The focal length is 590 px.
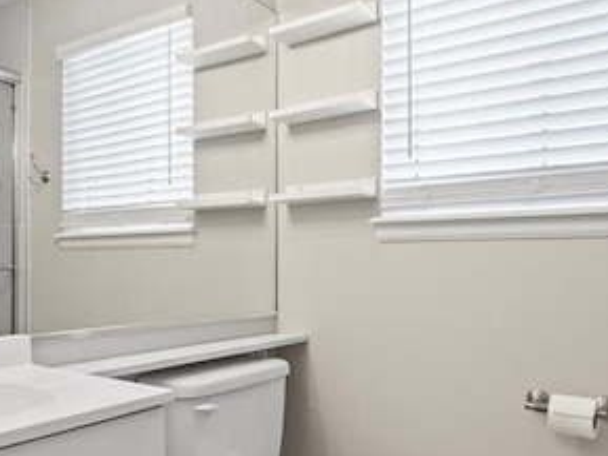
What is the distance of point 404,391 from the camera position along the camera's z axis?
1790mm

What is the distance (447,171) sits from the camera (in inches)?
69.0

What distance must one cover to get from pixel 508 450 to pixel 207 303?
102 cm

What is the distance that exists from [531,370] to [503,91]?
79 cm

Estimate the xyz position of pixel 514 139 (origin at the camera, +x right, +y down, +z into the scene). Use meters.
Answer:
(0.59, -0.24, 1.64)

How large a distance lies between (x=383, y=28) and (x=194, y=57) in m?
0.61

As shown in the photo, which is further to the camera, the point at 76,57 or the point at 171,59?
the point at 171,59

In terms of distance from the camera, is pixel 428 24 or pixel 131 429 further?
pixel 428 24

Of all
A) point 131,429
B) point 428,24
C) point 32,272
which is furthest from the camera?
point 428,24

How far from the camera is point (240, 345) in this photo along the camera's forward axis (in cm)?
177

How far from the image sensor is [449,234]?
1711mm

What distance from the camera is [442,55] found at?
178 cm

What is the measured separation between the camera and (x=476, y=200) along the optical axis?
1.69 metres

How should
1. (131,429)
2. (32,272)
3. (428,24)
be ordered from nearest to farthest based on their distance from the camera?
(131,429), (32,272), (428,24)

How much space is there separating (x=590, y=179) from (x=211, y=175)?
1.17m

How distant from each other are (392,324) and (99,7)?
1.23 meters

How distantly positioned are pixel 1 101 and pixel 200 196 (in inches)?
26.9

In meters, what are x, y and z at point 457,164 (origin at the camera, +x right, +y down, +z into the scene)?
(0.46, -0.18, 1.74)

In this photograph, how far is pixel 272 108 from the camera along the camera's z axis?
2.13 m

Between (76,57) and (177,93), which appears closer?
(76,57)

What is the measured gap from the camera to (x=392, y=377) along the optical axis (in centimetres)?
182

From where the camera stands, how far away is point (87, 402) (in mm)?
1045

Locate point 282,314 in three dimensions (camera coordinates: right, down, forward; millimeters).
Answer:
(-69, 316, 2111)
